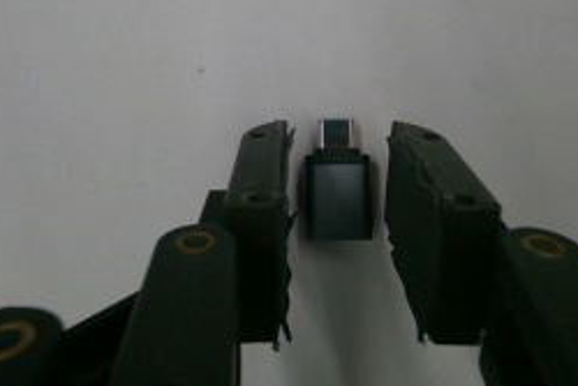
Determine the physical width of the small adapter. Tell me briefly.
The true width of the small adapter is 15 mm.
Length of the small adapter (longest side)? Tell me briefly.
The real-world length of the small adapter comes to approximately 26 mm.
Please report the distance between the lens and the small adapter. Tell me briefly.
The distance from the camera to the small adapter is 109 mm.
